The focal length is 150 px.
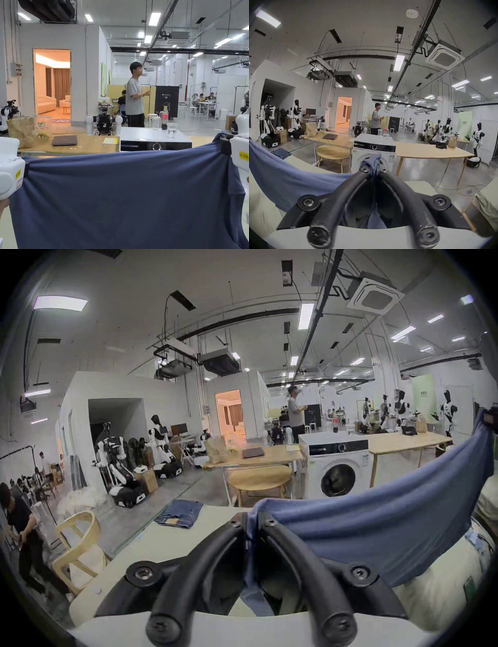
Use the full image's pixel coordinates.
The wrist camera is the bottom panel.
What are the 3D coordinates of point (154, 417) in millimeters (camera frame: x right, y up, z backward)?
(-2209, 738, -2962)

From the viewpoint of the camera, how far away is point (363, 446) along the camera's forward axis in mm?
1014

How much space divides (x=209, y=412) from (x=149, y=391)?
8.817 ft

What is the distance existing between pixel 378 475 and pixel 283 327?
6.99 m

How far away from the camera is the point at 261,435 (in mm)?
6031

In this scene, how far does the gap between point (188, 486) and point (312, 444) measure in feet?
7.76

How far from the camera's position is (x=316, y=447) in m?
1.11

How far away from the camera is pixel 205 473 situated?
317.8 centimetres

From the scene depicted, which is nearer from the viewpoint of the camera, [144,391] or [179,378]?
[144,391]

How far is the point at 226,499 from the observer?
2.01 meters

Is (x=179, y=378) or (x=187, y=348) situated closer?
(x=187, y=348)

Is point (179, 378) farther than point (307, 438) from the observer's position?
Yes

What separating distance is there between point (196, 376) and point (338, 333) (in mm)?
7245

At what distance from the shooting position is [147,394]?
379.1cm

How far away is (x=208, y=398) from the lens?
5.93m

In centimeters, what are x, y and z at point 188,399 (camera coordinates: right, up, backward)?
(-243.5, 198.3, -543.9)

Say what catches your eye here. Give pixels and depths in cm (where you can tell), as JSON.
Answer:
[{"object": "round low table", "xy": [257, 482], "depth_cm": 152.9}, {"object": "pale green table", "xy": [172, 544], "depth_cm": 55.9}, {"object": "chair", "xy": [78, 547]}]

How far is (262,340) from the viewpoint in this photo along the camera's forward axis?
6.08 meters
